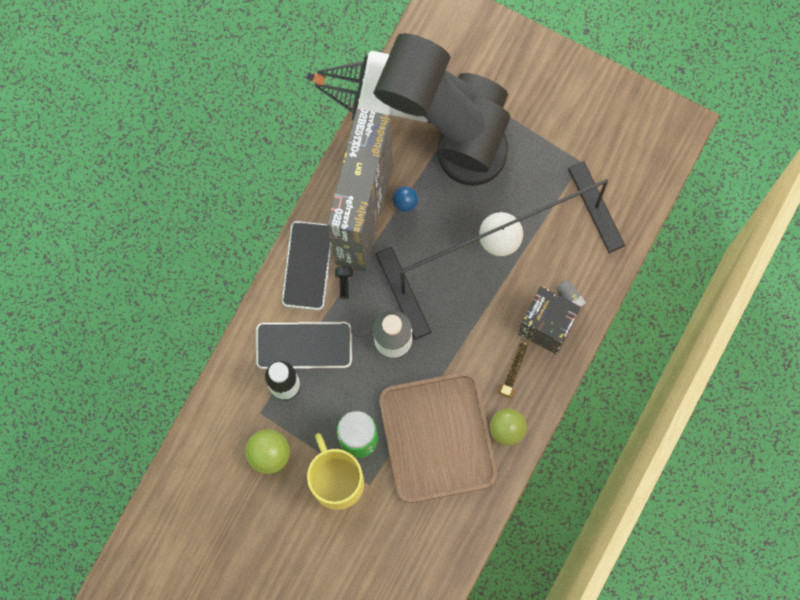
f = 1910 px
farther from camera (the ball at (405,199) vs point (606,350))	point (606,350)
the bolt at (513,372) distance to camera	3.13m
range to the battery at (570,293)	3.15m
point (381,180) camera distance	3.06m
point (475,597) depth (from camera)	3.88m
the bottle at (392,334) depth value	3.02m
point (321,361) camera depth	3.15m
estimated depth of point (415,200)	3.17m
